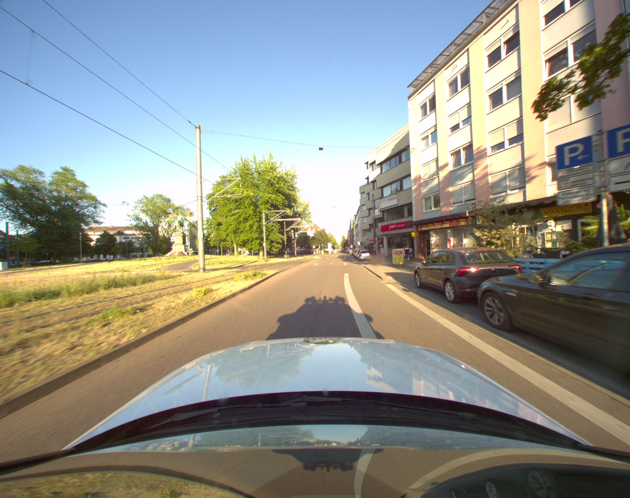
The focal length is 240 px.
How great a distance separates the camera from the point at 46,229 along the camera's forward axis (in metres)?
48.0

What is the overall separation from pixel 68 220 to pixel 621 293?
74.1 metres

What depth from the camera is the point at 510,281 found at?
3.99 metres

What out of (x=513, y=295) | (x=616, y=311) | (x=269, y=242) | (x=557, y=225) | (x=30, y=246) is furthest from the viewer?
(x=30, y=246)

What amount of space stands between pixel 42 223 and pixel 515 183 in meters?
75.4

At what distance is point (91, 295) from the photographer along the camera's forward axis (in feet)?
29.4

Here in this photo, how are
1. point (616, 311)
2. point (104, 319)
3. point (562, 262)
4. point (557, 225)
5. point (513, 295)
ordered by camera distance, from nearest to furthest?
point (616, 311)
point (562, 262)
point (513, 295)
point (104, 319)
point (557, 225)

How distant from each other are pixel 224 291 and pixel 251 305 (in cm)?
257

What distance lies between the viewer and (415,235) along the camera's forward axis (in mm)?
23317

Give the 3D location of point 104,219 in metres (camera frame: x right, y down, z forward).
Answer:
(-54.02, -6.89, 59.27)

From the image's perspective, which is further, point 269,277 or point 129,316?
point 269,277

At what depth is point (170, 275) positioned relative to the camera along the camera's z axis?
50.4 feet

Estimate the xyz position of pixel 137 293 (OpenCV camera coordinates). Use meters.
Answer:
(-7.30, 1.83, 9.44)

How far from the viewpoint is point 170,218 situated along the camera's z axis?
7746cm

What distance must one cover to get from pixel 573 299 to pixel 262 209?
3351cm

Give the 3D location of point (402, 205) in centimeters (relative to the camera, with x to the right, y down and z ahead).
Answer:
(1220, -608, 3461)

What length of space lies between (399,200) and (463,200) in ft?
52.7

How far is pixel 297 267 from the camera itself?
73.0ft

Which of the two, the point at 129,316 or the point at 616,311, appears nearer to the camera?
the point at 616,311

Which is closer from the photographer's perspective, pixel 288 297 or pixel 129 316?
pixel 129 316

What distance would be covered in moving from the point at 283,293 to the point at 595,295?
7221mm

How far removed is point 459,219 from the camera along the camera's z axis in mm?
18765

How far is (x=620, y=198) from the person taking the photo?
10.9 meters
